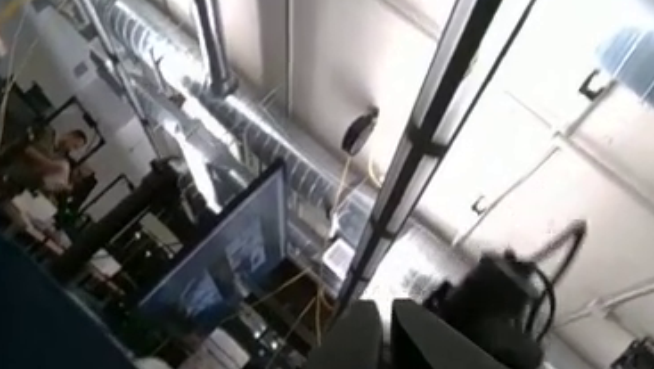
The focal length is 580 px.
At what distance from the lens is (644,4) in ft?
5.911

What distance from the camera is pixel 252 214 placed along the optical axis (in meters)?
1.262

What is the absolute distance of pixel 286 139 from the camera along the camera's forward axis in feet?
15.870

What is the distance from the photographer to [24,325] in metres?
0.536

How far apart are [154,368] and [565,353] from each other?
12.161 feet

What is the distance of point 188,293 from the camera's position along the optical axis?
4.198 feet

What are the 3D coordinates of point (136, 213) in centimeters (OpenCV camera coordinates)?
(-42.9, 6.5, 129.4)

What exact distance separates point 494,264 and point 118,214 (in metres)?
0.989

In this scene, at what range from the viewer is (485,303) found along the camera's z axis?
19.04 inches

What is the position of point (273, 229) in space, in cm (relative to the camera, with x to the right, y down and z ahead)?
(-14.0, 11.7, 149.9)

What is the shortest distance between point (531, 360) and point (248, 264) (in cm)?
117.6

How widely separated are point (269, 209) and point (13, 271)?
79.3cm

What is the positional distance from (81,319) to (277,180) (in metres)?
0.706

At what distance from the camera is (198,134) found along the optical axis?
5638 mm

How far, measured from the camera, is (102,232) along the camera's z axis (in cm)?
125.5

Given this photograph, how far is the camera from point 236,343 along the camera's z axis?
134.7 cm

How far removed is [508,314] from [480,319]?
2.4 cm

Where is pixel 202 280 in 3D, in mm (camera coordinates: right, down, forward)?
(-285, 220, 1305)
